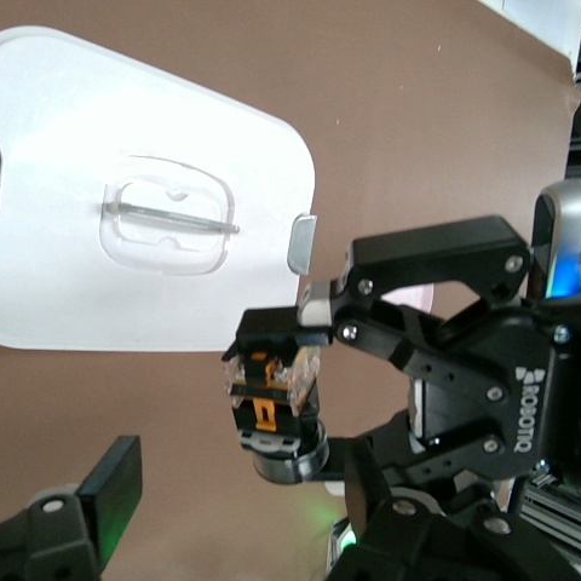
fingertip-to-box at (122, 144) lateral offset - Left: 109 mm.
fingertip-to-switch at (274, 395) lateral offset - Right: 12 mm.
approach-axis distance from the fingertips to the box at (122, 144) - 224 mm.
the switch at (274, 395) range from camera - 203 mm.
